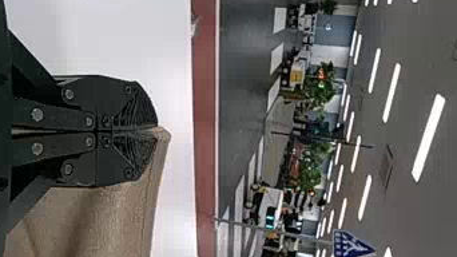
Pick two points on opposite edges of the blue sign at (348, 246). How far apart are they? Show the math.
Real size ~ 43.3 cm
Edge pixels: (333, 246), (369, 246)
Size in pixels = 369 - 333 = 36 px
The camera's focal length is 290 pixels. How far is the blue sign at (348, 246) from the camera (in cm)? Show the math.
Distance = focal length * real size / size in pixels = 290 * 43.3 / 36 = 348.8 cm
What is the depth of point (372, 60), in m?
8.71
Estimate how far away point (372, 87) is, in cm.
823.3
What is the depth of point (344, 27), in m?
12.25
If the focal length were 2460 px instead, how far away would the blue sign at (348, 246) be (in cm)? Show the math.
Distance = focal length * real size / size in pixels = 2460 * 43.3 / 36 = 2958.8 cm
